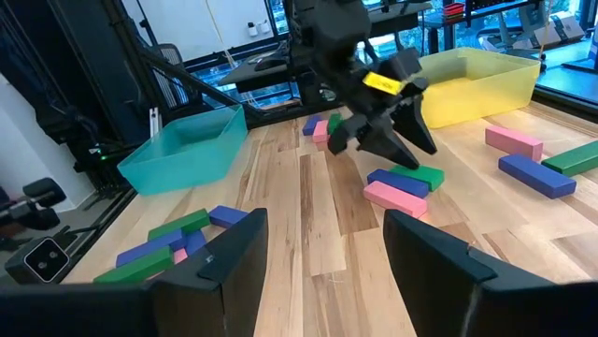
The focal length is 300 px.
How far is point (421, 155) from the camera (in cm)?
44.0
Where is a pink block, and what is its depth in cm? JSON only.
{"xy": [511, 141], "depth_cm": 38.0}
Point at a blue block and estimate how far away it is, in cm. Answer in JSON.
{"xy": [553, 183], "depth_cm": 30.2}
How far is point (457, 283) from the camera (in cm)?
6.6
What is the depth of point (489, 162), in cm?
38.6
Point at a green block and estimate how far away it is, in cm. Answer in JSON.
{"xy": [576, 160], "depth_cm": 32.4}
